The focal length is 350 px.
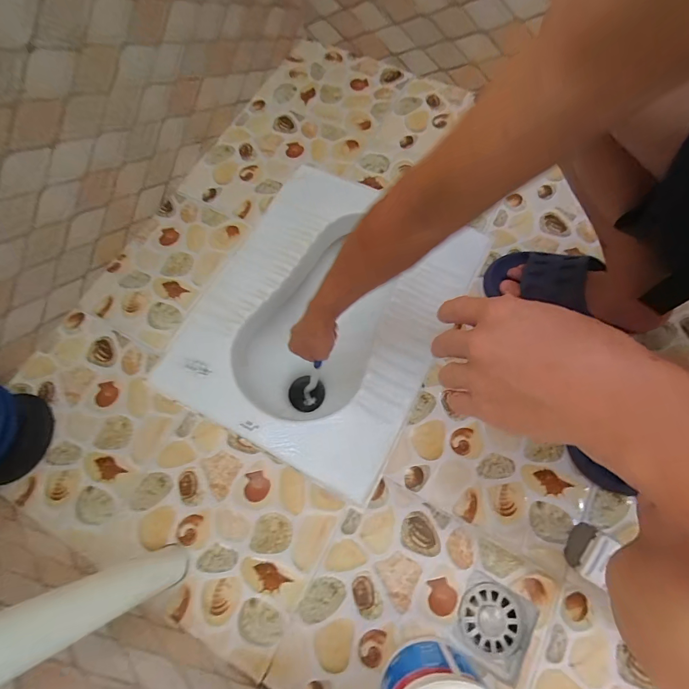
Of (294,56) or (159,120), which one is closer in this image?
(159,120)

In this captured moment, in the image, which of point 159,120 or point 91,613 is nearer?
point 91,613

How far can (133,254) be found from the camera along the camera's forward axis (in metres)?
0.69

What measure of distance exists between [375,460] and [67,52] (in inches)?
28.40

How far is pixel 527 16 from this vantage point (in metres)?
0.65

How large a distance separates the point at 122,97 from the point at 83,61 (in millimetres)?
70

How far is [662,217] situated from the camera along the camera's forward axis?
343 millimetres

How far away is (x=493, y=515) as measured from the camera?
511 millimetres

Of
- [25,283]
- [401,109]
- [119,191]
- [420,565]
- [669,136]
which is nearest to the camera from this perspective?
[669,136]

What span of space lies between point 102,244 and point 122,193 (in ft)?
0.33

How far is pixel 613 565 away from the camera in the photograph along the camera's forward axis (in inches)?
10.91

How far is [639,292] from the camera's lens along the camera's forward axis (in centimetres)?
48.3

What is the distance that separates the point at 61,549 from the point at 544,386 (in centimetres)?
66.2

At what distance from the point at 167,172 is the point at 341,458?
643mm

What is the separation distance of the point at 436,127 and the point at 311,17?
0.41 meters

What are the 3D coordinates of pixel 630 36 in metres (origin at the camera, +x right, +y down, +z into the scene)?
(0.151, -0.163, 0.187)

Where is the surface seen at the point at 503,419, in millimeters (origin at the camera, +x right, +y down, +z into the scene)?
(97, 46, 216)

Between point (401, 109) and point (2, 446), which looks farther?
point (401, 109)

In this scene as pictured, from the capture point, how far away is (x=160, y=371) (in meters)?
0.60

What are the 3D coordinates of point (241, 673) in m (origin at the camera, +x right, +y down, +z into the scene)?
(-0.133, 0.425, 0.458)

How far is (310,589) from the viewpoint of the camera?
49.0cm

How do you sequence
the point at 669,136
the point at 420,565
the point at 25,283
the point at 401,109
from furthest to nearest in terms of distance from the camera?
the point at 401,109 → the point at 25,283 → the point at 420,565 → the point at 669,136

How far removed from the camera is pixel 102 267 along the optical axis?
667 millimetres
